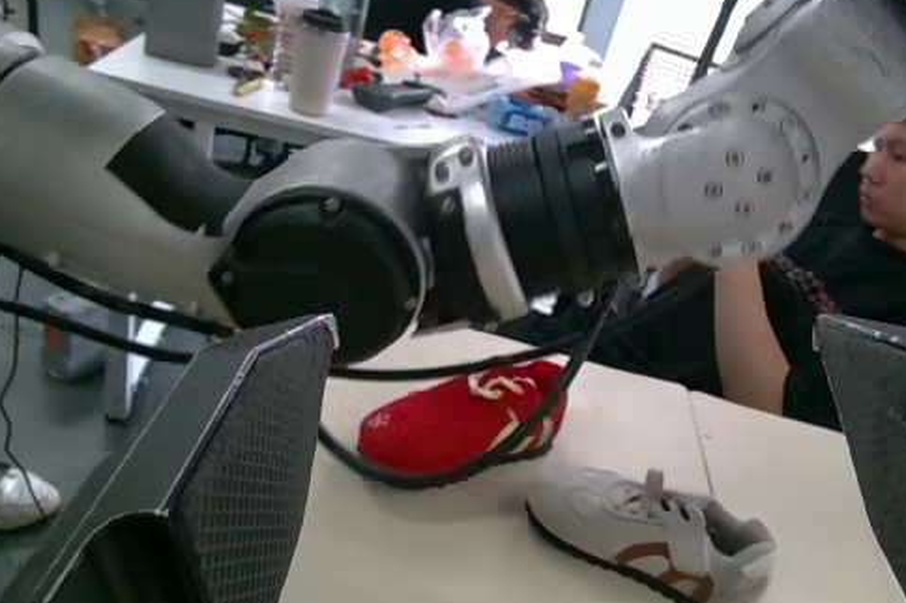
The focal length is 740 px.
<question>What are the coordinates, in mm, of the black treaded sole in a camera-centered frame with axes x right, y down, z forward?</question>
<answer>(77, 181, 469)</answer>
